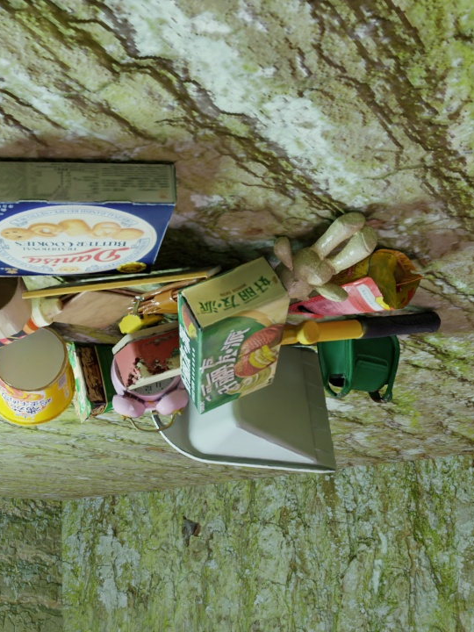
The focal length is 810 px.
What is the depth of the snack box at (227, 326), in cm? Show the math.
Edges: (264, 258), (198, 412)
Actual size parallel to the image plane ~ 20.7 cm
Size in pixels = sqrt((264 - 198)**2 + (412 - 258)**2) = 168 px
Depth = focal length * actual size / size in pixels = 810 * 20.7 / 168 = 99.8 cm
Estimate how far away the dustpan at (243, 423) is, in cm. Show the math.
Edges: (159, 433), (331, 432)
Actual size parallel to the image plane ~ 27.1 cm
Size in pixels = sqrt((331 - 159)**2 + (433 - 432)**2) = 172 px
Depth = focal length * actual size / size in pixels = 810 * 27.1 / 172 = 127.6 cm
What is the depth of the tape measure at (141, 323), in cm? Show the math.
Edges: (119, 329), (164, 314)
Actual size parallel to the image plane ~ 6.6 cm
Size in pixels = sqrt((164 - 119)**2 + (329 - 314)**2) = 47 px
Depth = focal length * actual size / size in pixels = 810 * 6.6 / 47 = 113.7 cm
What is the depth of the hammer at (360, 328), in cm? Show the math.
Edges: (282, 335), (440, 321)
Actual size parallel to the image plane ~ 22.0 cm
Size in pixels = sqrt((440 - 282)**2 + (335 - 321)**2) = 159 px
Depth = focal length * actual size / size in pixels = 810 * 22.0 / 159 = 112.1 cm
